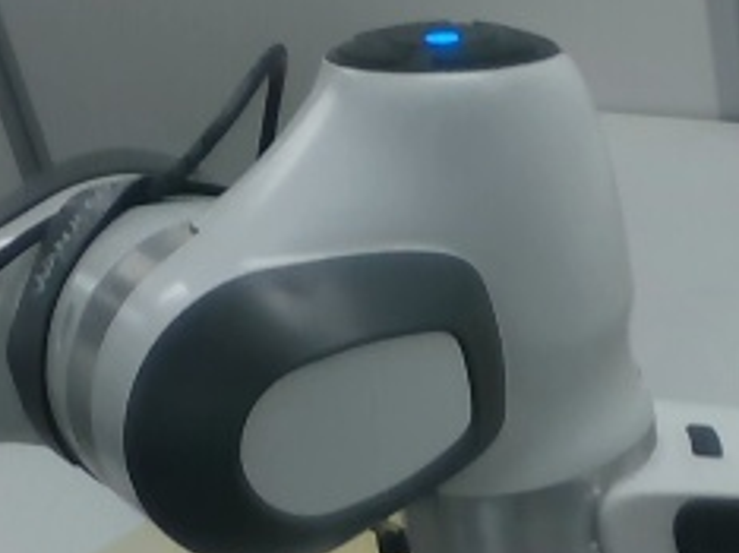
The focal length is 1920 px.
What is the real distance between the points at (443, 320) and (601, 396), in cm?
7.5
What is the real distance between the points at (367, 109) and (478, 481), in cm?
11.9
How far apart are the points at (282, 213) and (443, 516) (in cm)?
11.8
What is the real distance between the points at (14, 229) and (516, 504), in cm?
18.0
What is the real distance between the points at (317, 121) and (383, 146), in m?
0.024
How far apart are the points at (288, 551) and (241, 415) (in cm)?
5.0
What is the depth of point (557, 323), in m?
0.558
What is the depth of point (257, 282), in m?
0.515
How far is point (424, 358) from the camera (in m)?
0.525
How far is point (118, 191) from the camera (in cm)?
59.2
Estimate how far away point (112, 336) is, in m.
0.529
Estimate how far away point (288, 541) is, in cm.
53.4
